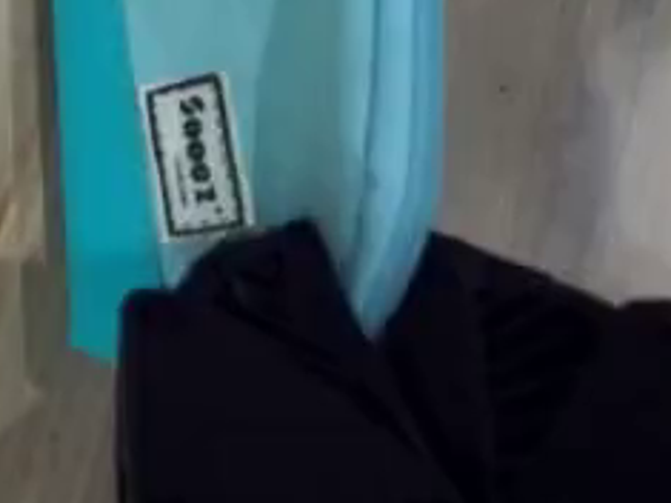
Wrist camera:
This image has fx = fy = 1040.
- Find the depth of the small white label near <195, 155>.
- roughly 8.0 in
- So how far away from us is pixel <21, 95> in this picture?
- roughly 9.6 in
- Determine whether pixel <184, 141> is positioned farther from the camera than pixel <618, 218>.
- no
